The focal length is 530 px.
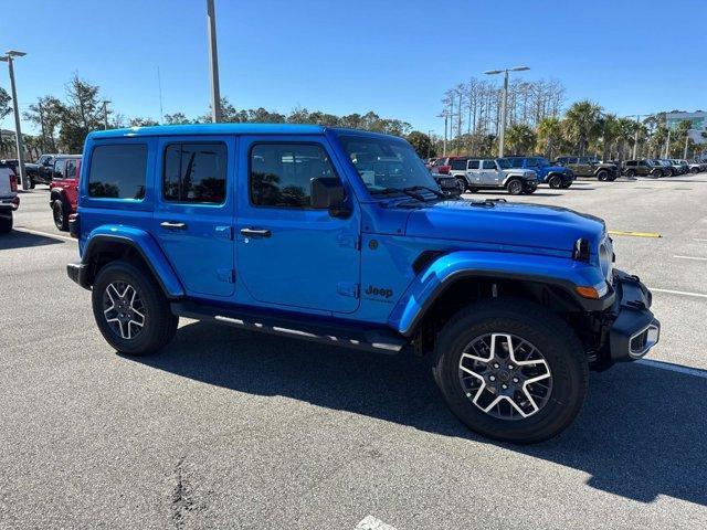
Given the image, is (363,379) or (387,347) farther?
(363,379)

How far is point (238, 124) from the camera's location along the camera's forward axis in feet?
13.4

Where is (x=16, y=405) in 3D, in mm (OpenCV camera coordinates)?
(-2388, 997, 3752)

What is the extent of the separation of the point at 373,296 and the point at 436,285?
1.67 feet

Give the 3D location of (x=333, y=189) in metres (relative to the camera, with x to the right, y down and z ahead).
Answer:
(-0.13, -0.47, 3.33)

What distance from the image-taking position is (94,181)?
15.8 feet

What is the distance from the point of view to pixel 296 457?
10.2ft

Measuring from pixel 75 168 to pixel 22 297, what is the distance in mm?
7555

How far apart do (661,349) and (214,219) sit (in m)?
4.16

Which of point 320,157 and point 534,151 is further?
point 534,151

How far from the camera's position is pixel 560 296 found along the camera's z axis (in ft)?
10.5

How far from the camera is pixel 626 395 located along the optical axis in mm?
3912

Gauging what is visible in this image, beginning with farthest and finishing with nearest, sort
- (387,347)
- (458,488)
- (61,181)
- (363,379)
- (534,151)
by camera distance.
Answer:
(534,151)
(61,181)
(363,379)
(387,347)
(458,488)

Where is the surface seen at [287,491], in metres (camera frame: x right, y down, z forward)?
(-0.34, 1.19, 2.78)

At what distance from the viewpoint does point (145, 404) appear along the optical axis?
3.78 meters

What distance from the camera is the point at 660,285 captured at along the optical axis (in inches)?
290

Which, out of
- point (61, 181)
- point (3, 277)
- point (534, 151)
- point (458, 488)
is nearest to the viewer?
point (458, 488)

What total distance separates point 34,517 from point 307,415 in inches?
64.2

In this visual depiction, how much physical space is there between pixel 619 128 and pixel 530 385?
69459 mm

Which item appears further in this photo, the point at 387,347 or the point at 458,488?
the point at 387,347

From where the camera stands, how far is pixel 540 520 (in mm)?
2570

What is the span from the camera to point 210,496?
275 centimetres

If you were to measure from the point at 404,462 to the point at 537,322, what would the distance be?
1.11 metres
